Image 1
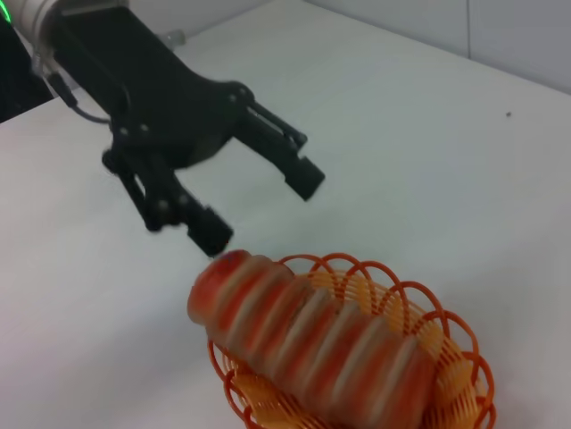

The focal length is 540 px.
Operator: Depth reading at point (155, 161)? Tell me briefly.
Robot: In this image, the depth of point (155, 161) is roughly 26.2cm.
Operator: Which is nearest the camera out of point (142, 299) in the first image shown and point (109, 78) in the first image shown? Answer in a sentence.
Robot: Comparing how far point (142, 299) in the first image shown and point (109, 78) in the first image shown are from the camera, the nearer is point (109, 78) in the first image shown.
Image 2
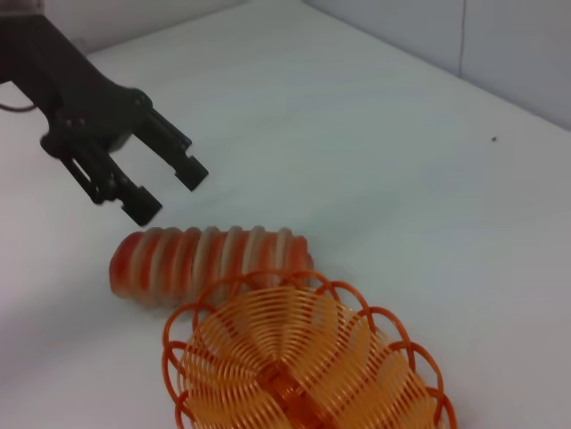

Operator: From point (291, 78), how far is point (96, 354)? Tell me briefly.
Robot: distance from point (291, 78) to point (96, 354) is roughly 39.2cm
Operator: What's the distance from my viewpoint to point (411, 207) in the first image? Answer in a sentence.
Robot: The camera is separated from point (411, 207) in the first image by 43.0cm.
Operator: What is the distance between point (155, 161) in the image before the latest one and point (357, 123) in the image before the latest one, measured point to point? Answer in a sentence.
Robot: Point (357, 123) in the image before the latest one lies at a distance from point (155, 161) in the image before the latest one of about 31.9cm.
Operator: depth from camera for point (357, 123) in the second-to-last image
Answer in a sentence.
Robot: Measured from the camera, point (357, 123) in the second-to-last image is 54.5cm away.
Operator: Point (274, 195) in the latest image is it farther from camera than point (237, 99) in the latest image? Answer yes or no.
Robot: No
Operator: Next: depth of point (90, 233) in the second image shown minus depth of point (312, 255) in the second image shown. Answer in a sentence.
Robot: From the camera, point (90, 233) in the second image shown is more distant than point (312, 255) in the second image shown by 6.2cm.
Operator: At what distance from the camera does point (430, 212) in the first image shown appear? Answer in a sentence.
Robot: The z-distance from the camera to point (430, 212) in the first image shown is 42.1cm.
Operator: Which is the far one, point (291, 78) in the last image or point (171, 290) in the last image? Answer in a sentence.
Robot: Between point (291, 78) in the last image and point (171, 290) in the last image, the one lying at greater depth is point (291, 78) in the last image.
